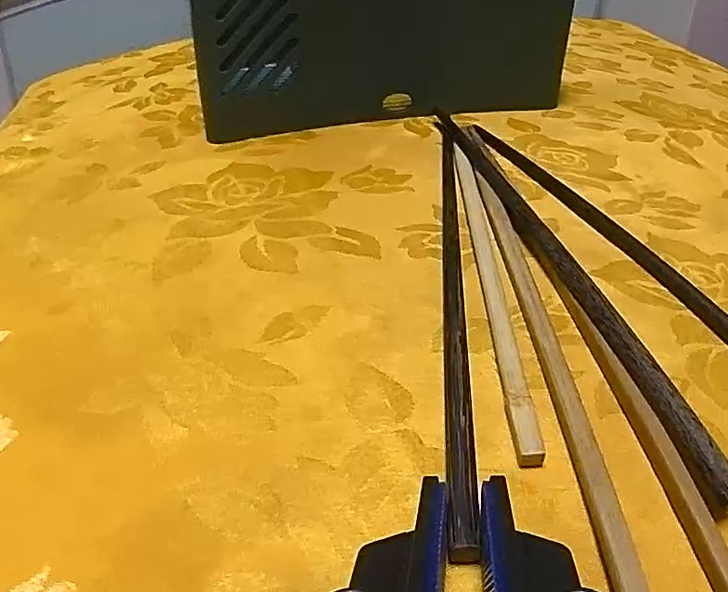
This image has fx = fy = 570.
Roughly how far is the spot at pixel <363, 310> from the spot at pixel <694, 65> in the actual scene? Reply in plain English.

Going straight from the spot at pixel <363, 310> to the spot at pixel <694, 65> covers 46.8 cm.

Judging from the image, how far is the spot at pixel <670, 313> from the spot at pixel <271, 458>? Reply in plain English.

The distance separating the spot at pixel <670, 313> and the spot at pixel <271, 458> is roughly 13.8 cm.

the spot at pixel <670, 313> further from lens than the spot at pixel <271, 458>

Yes

Estimate the distance from the camera to the spot at pixel <578, 440>. Reply in plain English.

The image puts the spot at pixel <578, 440> at a depth of 13.4 cm.

Distance from camera to the spot at pixel <694, 65> minus distance to the spot at pixel <363, 310>: what is it? Reply in plain English.

From the viewpoint, the spot at pixel <694, 65> is farther than the spot at pixel <363, 310> by approximately 26.9 cm.

What's the camera depth reading for the spot at pixel <311, 360>? Reply in plain English.

Relative to the camera, the spot at pixel <311, 360> sits at a depth of 16.5 cm.

Is the spot at pixel <709, 341> out past 40 cm from the camera?

No

